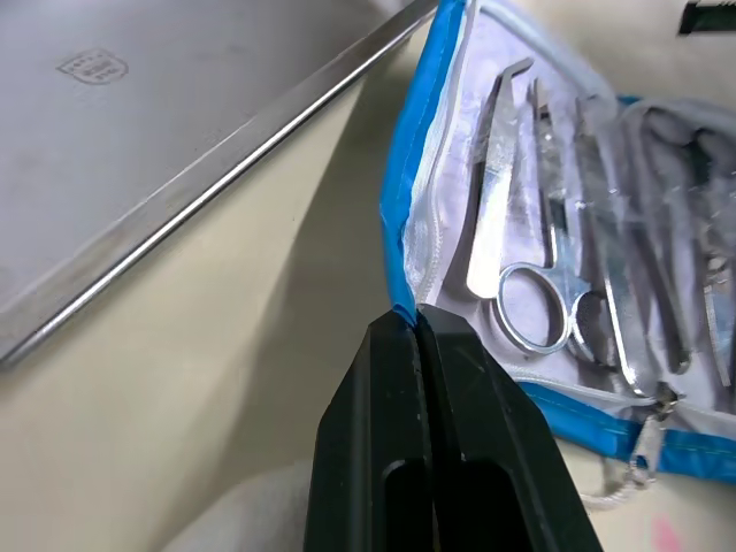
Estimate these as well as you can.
<question>How far apart are the surface at (x=415, y=224) and the surface at (x=216, y=354) in real space, point to point (metres)?</question>
<answer>0.060 m</answer>
<question>How far apart are the surface at (x=546, y=257) and the surface at (x=613, y=174) in real space, point to point (metres)?</question>
<answer>0.055 m</answer>
<question>How far apart are the surface at (x=89, y=50) and the surface at (x=620, y=444) in real space, point to point (metres)?</question>
<answer>0.241 m</answer>
